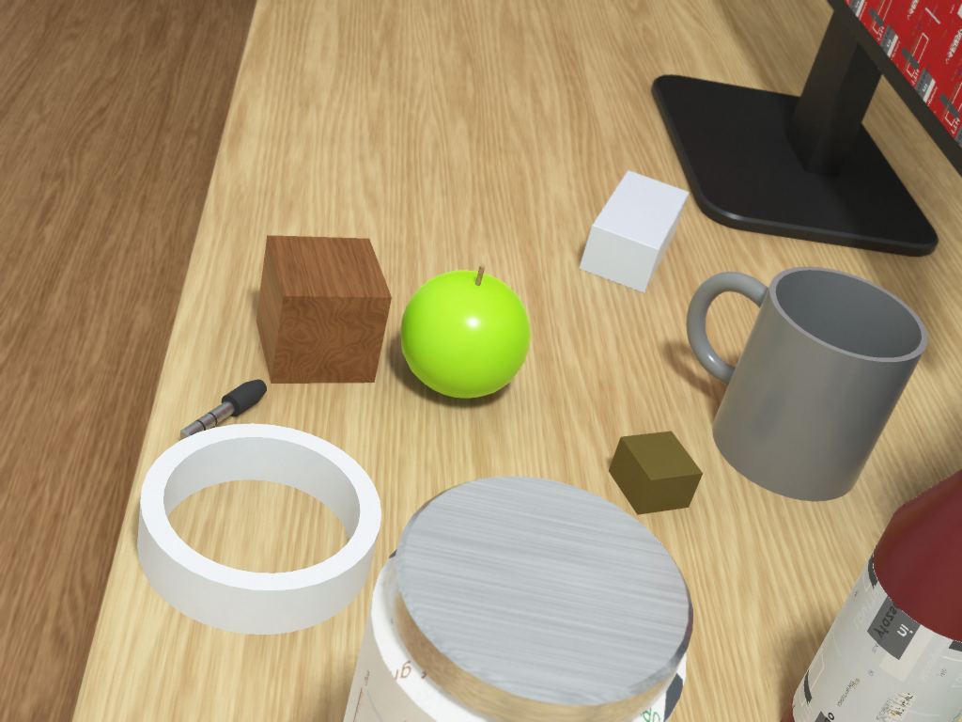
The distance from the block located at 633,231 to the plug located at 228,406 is 27.2 cm.
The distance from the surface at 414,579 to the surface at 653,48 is 79.7 cm.
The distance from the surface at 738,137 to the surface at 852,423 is 38.2 cm.
